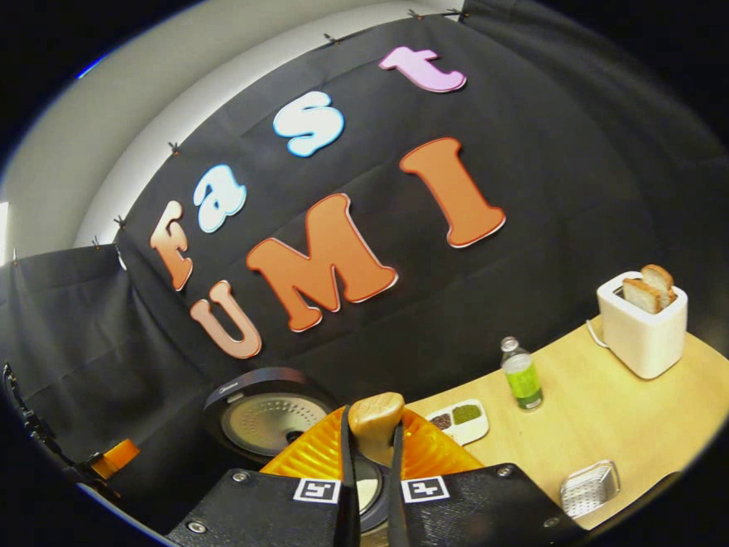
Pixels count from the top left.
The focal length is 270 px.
How much distance separates the camera from the surface at (328, 217)? Write numbers in words. sixty-five centimetres
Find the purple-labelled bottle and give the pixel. not in frame
Give the pixel coordinates of a green bottle. (520, 382)
Tell me the distance from the viewpoint to the surface at (318, 277). Write numbers in words. sixty-nine centimetres
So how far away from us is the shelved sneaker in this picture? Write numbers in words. shelved sneaker not visible
